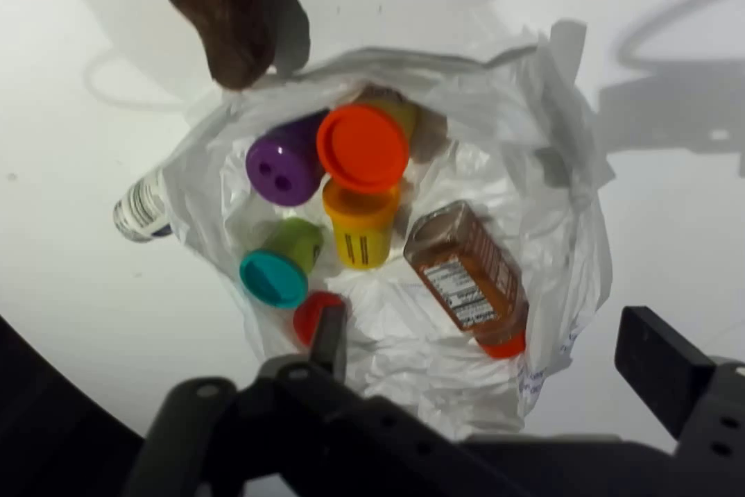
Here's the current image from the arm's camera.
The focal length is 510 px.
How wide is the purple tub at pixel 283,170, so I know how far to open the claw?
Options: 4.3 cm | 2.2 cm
4.3 cm
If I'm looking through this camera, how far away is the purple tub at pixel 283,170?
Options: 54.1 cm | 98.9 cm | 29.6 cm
29.6 cm
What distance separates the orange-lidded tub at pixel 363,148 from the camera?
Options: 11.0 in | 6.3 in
11.0 in
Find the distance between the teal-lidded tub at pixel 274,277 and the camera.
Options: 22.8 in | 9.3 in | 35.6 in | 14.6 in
14.6 in
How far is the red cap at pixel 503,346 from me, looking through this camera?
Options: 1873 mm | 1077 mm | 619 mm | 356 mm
356 mm
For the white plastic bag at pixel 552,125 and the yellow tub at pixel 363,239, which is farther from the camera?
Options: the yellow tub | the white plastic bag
the yellow tub
